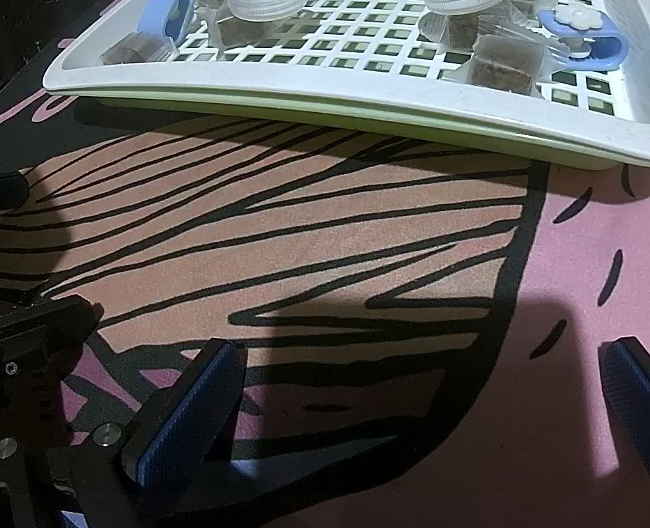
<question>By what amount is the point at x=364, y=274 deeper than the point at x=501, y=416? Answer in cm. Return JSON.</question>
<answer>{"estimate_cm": 3.0}</answer>
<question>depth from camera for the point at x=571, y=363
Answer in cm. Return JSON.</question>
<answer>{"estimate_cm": 10.2}</answer>
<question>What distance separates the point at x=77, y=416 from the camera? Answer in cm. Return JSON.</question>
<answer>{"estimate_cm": 12.3}</answer>
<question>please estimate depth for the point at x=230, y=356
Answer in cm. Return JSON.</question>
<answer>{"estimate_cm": 11.0}</answer>
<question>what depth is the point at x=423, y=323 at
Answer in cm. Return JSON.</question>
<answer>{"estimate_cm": 11.8}</answer>
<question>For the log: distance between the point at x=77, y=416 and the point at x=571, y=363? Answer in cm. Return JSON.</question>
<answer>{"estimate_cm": 15.7}</answer>
